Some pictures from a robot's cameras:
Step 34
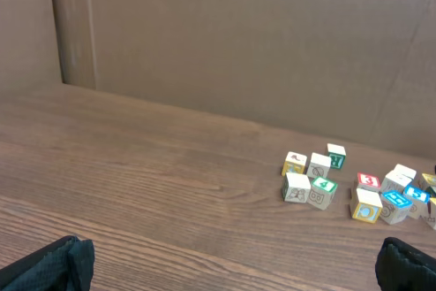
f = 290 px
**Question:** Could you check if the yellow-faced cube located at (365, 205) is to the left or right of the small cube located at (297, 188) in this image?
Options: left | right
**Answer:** right

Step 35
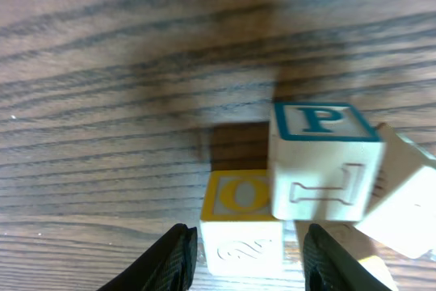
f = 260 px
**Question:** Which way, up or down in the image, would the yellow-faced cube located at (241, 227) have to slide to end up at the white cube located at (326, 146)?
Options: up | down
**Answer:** up

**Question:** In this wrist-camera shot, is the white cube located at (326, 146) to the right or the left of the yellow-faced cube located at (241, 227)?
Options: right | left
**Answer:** right

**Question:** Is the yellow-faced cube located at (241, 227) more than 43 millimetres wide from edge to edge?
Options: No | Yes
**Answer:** No

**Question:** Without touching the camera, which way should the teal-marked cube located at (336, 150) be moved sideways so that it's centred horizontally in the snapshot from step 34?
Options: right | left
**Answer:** left

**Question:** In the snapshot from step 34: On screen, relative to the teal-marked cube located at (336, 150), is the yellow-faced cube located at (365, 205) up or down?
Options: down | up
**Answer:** down

